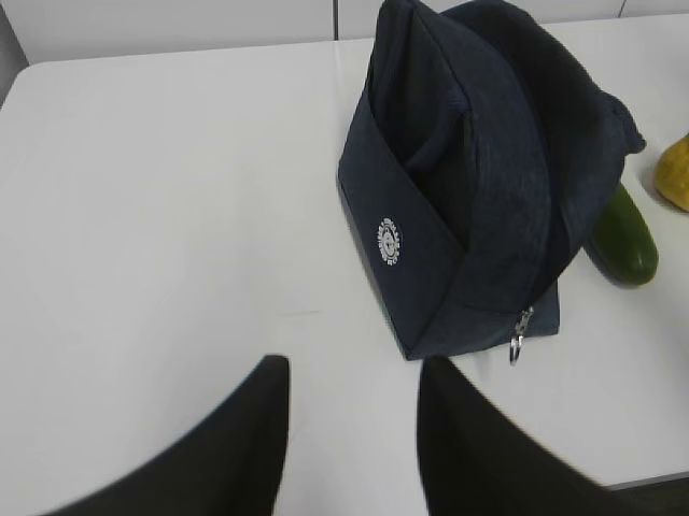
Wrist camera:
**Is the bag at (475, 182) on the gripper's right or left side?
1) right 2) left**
1

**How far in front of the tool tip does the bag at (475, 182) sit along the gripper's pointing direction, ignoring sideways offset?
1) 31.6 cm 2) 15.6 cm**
2

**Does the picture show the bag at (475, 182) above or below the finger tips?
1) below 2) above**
2

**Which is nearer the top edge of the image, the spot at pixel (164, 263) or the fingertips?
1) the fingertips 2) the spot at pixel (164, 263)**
2

